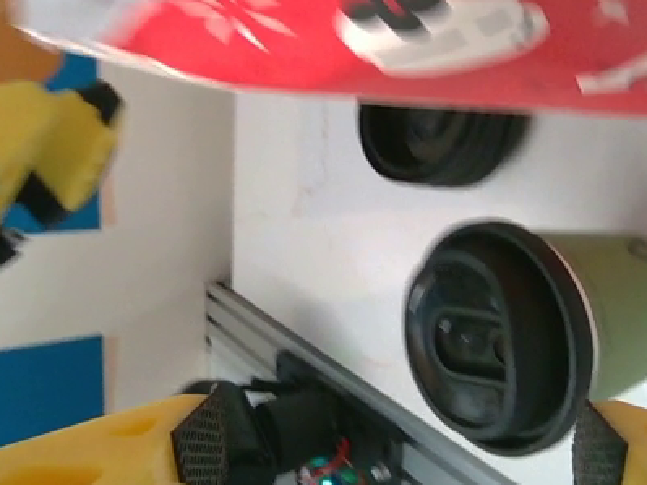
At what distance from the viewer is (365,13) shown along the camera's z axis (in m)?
0.117

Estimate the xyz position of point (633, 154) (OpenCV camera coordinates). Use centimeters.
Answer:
(15.1, -4.2, 29.5)

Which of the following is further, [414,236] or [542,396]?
[414,236]

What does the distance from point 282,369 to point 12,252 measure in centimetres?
37.6

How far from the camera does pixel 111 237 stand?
75.8 centimetres

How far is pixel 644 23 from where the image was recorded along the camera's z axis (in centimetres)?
12.2

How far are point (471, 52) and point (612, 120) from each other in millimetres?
207

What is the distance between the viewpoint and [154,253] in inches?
31.07

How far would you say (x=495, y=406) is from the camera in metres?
0.224

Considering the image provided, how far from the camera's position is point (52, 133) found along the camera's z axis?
30.9 cm

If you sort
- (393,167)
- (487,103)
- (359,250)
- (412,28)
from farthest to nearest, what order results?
1. (359,250)
2. (393,167)
3. (487,103)
4. (412,28)

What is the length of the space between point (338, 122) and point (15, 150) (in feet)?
1.082

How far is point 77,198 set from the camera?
31.8cm

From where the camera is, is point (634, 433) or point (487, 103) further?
point (487, 103)

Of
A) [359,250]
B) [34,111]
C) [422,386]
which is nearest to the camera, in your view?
[34,111]

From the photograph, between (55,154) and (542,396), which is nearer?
(542,396)

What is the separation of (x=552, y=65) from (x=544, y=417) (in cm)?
12.6

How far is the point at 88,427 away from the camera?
0.276 feet

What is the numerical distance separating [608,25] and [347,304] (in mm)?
430

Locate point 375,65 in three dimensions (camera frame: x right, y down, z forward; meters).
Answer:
(0.012, -0.039, 0.139)

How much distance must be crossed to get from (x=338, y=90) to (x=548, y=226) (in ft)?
0.738

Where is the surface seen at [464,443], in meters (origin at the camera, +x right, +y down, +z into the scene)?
(0.095, 0.134, 0.427)

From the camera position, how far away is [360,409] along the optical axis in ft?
1.710
